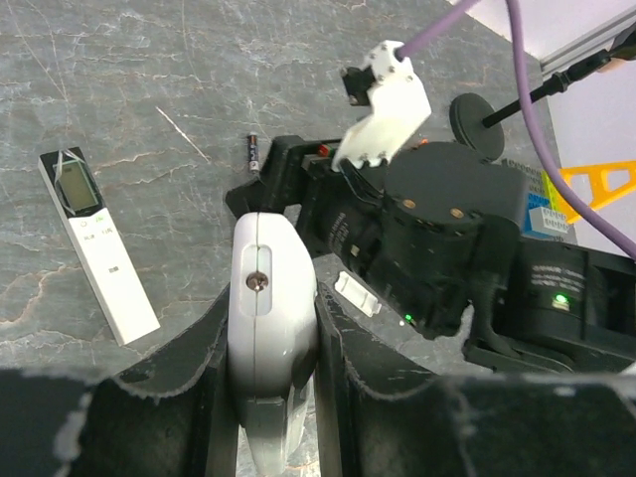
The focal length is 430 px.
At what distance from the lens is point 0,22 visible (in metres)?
0.319

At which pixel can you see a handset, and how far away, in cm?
[100,249], 30.0 cm

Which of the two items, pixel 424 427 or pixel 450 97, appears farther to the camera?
pixel 450 97

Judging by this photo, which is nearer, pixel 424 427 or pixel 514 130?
pixel 424 427

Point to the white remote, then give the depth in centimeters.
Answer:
(270, 328), 9.5 centimeters

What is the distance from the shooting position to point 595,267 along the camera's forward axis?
9.86 inches

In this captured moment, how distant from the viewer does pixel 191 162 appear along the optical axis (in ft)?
1.273

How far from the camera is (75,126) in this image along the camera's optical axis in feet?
1.093

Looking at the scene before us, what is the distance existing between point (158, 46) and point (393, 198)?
0.314 m

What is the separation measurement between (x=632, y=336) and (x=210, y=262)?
0.296 m

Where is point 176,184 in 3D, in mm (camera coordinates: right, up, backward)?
(-127, 48, -374)

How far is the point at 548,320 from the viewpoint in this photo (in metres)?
0.233

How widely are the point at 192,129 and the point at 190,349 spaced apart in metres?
0.346

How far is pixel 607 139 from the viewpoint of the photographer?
838mm

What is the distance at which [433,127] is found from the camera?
628mm

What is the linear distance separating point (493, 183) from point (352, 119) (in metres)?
0.345

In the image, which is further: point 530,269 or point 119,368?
point 119,368

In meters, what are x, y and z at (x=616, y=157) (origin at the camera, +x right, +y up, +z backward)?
(0.544, 0.148, -0.821)

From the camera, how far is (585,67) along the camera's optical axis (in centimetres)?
55.6
